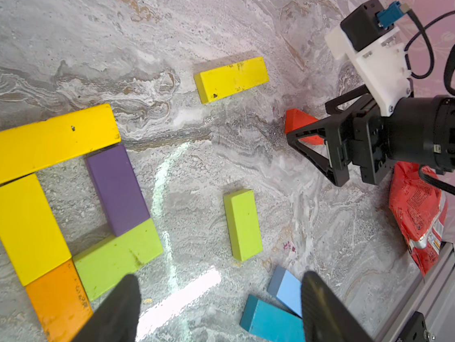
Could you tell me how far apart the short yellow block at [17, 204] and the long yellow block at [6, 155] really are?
3.0cm
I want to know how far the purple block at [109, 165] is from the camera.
20.8cm
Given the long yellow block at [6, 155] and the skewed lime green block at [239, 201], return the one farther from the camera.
The skewed lime green block
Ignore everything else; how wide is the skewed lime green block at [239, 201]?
3.2cm
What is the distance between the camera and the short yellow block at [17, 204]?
17.4cm
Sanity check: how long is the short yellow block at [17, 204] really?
6.0cm
